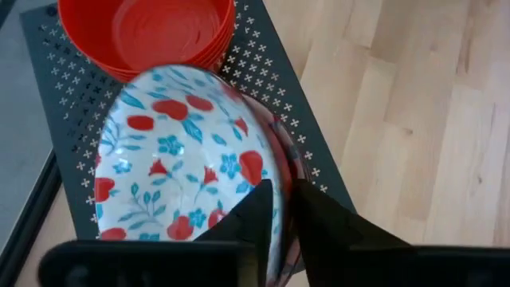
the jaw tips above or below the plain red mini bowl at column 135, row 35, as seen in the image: below
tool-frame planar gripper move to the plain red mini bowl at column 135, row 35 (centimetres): 12 left, 7 up
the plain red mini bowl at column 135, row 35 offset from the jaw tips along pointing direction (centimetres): 15
